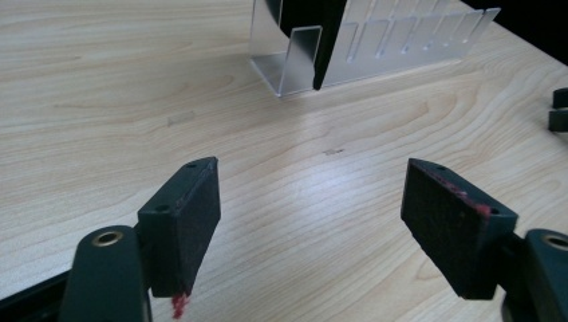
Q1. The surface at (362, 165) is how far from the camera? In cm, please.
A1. Estimated at 23.8 cm.

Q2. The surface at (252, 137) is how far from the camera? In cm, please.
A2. Estimated at 23.3 cm.

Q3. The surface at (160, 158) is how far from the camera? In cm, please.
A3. Estimated at 20.4 cm.

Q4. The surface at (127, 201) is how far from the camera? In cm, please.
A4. Estimated at 18.1 cm.

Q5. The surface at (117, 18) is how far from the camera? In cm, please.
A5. Estimated at 29.5 cm.

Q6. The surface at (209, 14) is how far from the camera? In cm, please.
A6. Estimated at 33.6 cm.

